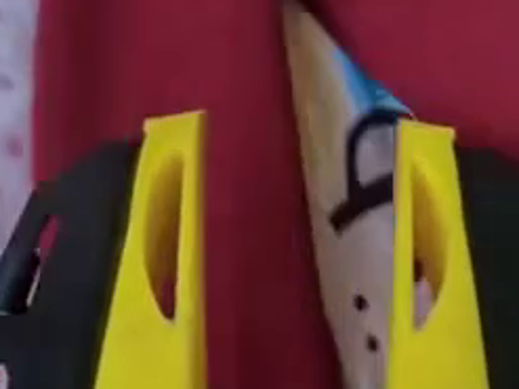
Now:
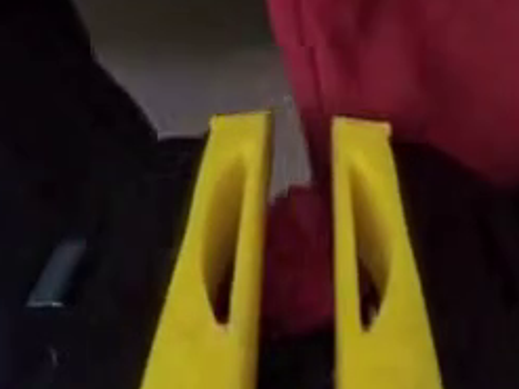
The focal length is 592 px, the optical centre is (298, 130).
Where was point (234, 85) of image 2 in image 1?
out of view
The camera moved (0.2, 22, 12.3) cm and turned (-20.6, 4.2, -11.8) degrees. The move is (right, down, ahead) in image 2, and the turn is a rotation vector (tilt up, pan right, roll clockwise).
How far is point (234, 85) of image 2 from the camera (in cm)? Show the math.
Same point in image 1: out of view, so can't triangulate
Estimated depth ≈ 88.1 cm
